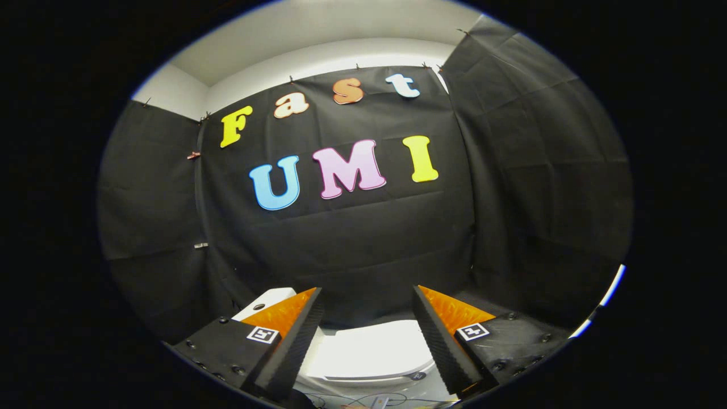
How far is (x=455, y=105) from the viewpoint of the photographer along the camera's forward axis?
107.8 cm

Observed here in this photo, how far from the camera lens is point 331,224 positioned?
0.974 m

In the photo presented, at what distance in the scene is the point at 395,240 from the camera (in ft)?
3.260

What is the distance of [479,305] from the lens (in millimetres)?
942

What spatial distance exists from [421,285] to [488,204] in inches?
27.60

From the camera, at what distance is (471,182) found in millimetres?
1075

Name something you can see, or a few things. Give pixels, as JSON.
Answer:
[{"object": "bright white strip", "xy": [614, 285]}]

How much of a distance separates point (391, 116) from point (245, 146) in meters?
1.029

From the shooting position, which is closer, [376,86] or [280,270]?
[280,270]

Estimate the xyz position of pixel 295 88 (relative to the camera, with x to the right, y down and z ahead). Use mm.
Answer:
(-590, -1138, 1083)

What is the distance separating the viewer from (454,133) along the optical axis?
1.084 meters

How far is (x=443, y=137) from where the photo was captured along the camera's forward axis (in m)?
1.077

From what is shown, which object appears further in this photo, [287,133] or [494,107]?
[287,133]

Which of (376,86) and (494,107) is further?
(376,86)

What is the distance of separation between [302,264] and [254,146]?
930 millimetres

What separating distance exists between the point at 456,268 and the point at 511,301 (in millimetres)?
482

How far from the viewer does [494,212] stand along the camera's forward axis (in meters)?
0.942

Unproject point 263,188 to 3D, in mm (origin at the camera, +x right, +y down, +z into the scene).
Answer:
(-624, -158, 971)
